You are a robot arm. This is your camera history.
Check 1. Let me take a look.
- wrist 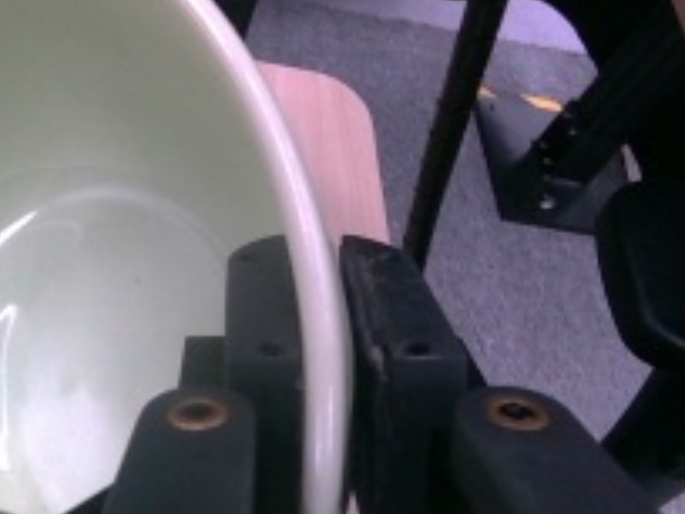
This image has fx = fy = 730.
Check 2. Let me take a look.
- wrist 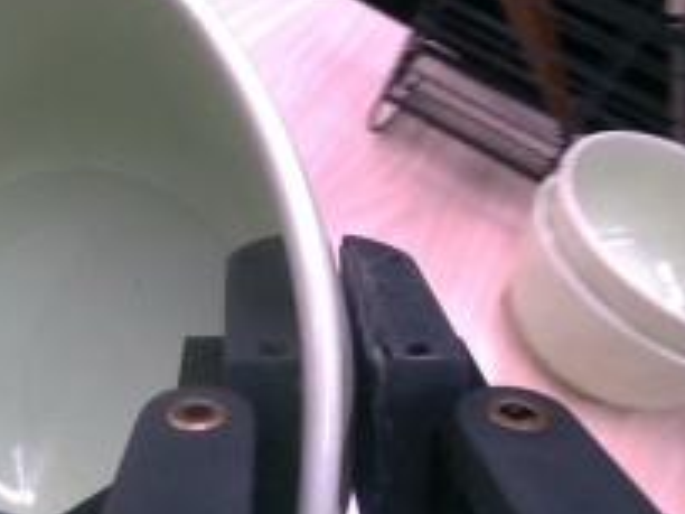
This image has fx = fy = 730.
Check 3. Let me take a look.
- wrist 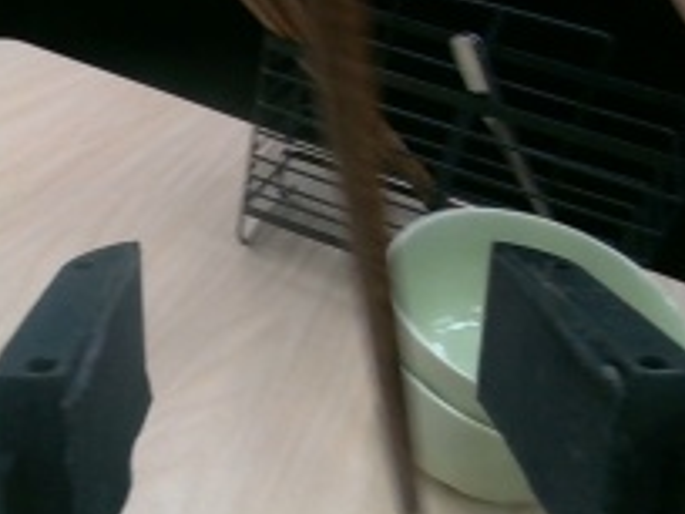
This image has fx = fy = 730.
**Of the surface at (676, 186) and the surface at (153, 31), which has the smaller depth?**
surface at (676, 186)

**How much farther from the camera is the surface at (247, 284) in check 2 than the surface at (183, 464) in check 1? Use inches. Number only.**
1.1

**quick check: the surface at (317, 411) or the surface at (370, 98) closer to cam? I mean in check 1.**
surface at (317, 411)

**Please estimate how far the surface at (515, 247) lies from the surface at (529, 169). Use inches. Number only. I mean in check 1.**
6.0

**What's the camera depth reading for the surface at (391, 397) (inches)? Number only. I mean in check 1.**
2.9

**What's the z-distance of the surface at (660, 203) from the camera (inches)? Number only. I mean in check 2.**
14.8

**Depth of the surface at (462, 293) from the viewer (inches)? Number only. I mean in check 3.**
13.6

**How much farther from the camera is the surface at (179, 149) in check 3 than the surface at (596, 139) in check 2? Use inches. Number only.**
6.0

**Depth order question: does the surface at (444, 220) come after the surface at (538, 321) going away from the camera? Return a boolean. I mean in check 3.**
True

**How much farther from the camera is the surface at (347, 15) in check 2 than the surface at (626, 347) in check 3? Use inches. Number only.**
18.1

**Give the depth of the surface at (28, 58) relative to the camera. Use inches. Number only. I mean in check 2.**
5.8

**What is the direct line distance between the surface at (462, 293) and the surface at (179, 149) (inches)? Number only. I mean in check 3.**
9.7

